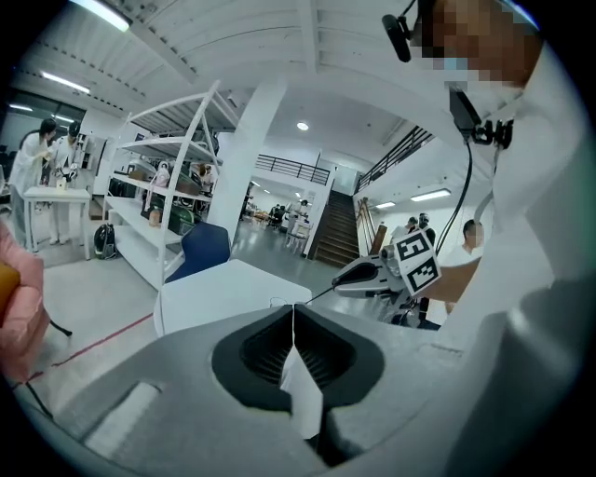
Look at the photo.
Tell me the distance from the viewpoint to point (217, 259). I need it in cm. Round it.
113 centimetres
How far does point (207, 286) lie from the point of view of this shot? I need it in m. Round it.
0.63 metres
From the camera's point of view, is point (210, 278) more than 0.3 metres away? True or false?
true
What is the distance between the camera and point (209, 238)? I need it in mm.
1137 millimetres
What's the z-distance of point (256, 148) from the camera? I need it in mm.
1315 millimetres
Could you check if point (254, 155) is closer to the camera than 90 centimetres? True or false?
false
